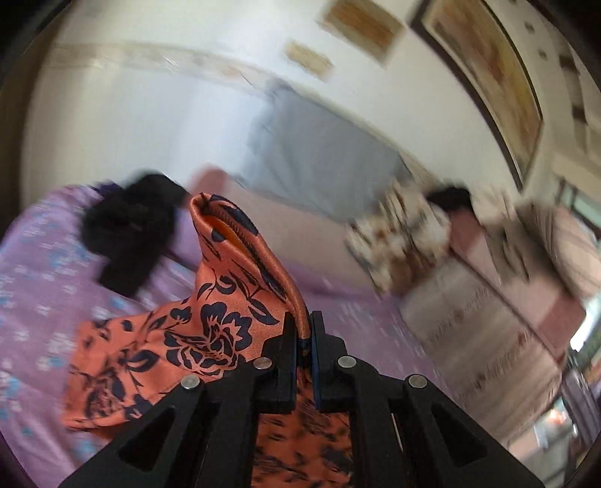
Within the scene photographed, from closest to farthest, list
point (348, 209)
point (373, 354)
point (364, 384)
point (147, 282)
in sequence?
point (364, 384)
point (147, 282)
point (373, 354)
point (348, 209)

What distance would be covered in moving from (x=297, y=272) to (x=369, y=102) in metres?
0.725

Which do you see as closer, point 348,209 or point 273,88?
point 273,88

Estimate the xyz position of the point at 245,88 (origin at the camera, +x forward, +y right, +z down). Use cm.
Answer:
(59.1, -17.7, -55.8)

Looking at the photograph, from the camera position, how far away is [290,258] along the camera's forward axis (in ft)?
2.114

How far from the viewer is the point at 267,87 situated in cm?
60.9

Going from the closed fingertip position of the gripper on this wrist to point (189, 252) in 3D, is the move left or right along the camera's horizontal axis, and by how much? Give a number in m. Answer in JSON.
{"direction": "left", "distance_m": 0.281}

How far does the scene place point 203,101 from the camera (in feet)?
1.885

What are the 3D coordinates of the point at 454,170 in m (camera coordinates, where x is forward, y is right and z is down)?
(1.037, 0.887, -0.504)

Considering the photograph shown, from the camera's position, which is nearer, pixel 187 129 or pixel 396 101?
pixel 187 129

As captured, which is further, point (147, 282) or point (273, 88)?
point (273, 88)

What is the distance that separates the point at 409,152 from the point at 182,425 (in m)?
1.158

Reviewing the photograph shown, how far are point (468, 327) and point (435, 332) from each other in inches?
5.29

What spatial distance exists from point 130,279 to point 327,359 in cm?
47.2

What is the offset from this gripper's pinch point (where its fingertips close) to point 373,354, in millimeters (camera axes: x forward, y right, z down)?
(450, 207, 233)

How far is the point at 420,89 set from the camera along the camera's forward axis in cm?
72.7

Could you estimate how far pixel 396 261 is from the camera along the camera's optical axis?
0.839m

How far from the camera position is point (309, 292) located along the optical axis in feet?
2.231

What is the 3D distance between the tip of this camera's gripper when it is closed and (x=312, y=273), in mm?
548

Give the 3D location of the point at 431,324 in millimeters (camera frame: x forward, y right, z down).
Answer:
(752, 501, 254)

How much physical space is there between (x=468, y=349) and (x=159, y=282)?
0.955 metres

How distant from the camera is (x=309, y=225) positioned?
716mm

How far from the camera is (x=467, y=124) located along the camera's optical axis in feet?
2.873

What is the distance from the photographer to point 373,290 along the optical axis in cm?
81.6

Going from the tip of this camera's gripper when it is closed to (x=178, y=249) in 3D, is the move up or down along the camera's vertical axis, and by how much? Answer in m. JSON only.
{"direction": "up", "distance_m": 0.058}

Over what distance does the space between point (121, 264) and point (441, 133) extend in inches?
53.99

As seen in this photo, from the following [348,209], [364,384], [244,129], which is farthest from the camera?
[348,209]
